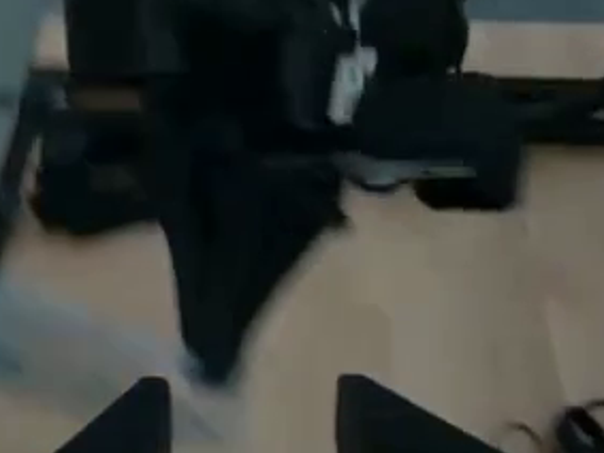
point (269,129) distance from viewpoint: 0.235 meters.
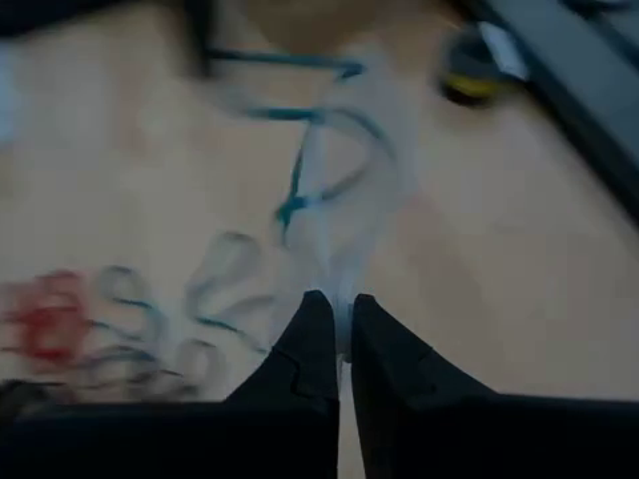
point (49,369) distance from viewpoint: 0.302 meters.
